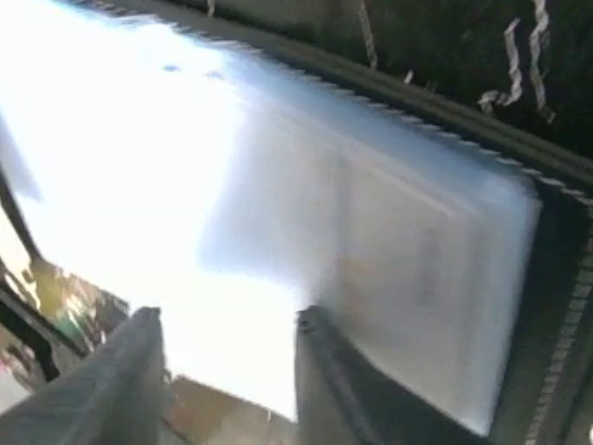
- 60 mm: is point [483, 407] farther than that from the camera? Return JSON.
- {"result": true}
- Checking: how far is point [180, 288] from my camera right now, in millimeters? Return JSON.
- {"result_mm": 175}
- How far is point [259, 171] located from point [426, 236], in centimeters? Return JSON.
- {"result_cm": 3.2}
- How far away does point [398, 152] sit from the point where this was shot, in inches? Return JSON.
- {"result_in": 4.3}
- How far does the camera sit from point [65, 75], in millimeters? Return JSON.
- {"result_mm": 148}
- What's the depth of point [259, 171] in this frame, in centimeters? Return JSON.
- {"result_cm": 13.0}
